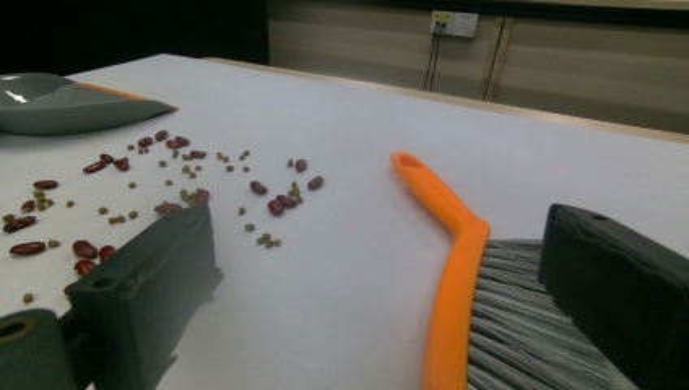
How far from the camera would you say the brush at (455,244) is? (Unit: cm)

About 19.9 cm

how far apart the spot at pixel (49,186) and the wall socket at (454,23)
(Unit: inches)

About 54.8 in

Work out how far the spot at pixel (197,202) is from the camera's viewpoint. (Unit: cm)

About 24.4 cm

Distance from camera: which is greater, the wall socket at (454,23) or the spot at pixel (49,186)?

The wall socket at (454,23)

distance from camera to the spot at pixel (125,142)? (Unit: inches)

About 12.8 in

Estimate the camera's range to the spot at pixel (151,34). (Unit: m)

About 1.027 m

